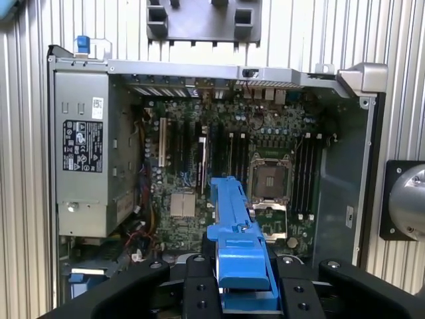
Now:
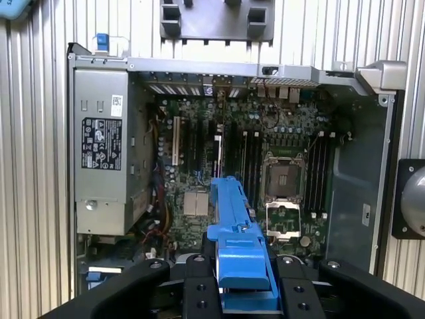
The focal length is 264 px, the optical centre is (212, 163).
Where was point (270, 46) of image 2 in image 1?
[257, 47]
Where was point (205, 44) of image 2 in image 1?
[192, 45]
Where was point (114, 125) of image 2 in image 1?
[95, 127]
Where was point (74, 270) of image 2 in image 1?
[56, 272]
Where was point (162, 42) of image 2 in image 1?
[149, 44]
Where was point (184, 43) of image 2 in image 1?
[171, 44]
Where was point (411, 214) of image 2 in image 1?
[398, 216]
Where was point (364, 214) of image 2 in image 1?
[347, 216]
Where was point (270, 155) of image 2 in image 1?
[257, 156]
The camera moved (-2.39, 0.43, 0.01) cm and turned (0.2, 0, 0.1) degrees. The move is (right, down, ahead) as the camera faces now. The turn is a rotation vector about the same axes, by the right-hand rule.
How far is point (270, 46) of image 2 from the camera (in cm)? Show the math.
Same point in image 1: (257, 47)
Lens distortion: small
Without the rotation = (257, 47) rotated by (-0.2, 0, -0.1) degrees = (257, 48)
Disparity in x = 257 - 270 = -13 px
Pixels from centre = 257 - 212 = 45 px
Depth = (focal length * move right - pixels from centre * move ahead) / disparity = (264 * (-2.39) - 45 * 0.01) / (-13) = (-630.96 - 0.45) / (-13) = -631.41 / (-13) = 48.6 cm
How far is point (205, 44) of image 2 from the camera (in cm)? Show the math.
Same point in image 1: (192, 45)
Lens distortion: small
Without the rotation = (192, 45) rotated by (-0.2, 0, -0.1) degrees = (192, 46)
Disparity in x = 192 - 205 = -13 px
Pixels from centre = 192 - 212 = -20 px
Depth = (focal length * move right - pixels from centre * move ahead) / disparity = (264 * (-2.39) - (-20) * 0.01) / (-13) = (-630.96 - (-0.2)) / (-13) = -630.76 / (-13) = 48.5 cm
